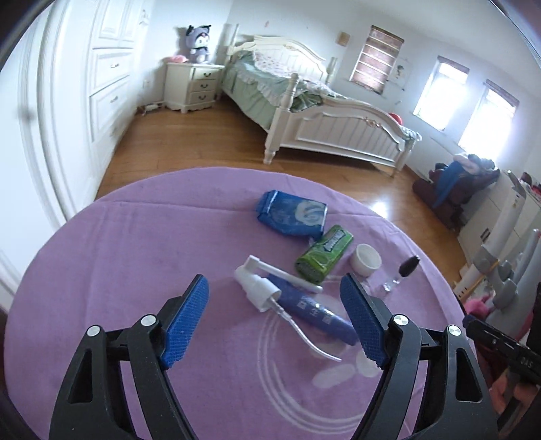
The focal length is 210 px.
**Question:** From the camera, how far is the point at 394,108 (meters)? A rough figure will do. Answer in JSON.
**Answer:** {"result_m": 2.90}

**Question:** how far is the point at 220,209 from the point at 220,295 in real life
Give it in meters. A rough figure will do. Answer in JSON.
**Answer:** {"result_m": 0.10}

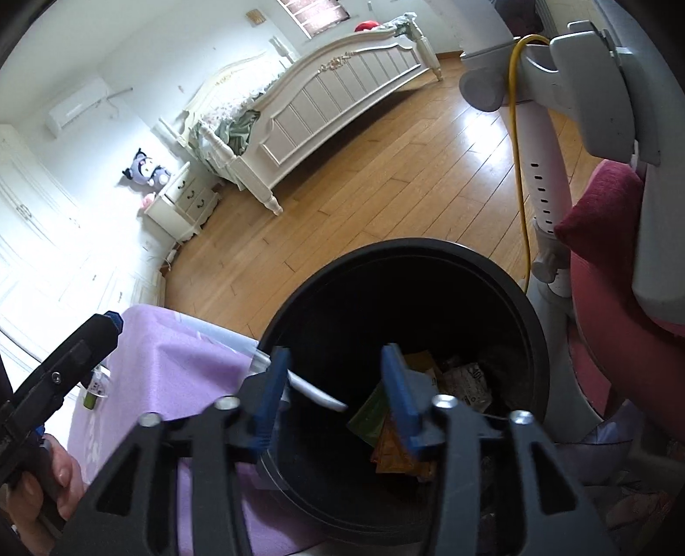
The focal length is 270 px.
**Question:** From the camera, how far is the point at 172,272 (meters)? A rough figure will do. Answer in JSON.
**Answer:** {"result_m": 2.25}

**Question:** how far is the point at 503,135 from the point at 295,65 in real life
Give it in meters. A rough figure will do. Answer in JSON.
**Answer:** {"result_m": 1.22}

